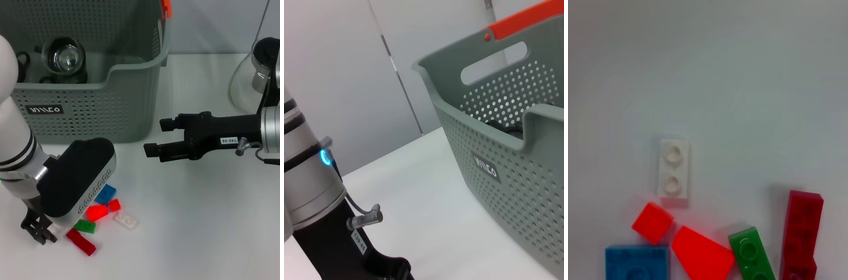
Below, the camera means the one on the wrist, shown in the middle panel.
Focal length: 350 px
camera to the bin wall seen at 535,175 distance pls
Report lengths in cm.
Its depth is about 26 cm.
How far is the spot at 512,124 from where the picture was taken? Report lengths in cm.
I'd estimate 53 cm.
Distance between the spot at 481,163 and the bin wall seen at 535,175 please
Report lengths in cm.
The distance is about 10 cm.
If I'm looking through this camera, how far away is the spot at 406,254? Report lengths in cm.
Approximately 43 cm.
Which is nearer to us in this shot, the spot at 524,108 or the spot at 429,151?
Going with the spot at 524,108.
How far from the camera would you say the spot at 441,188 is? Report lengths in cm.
I'd estimate 53 cm.
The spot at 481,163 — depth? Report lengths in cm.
I'd say 35 cm.
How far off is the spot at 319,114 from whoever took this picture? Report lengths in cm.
It's 76 cm away.
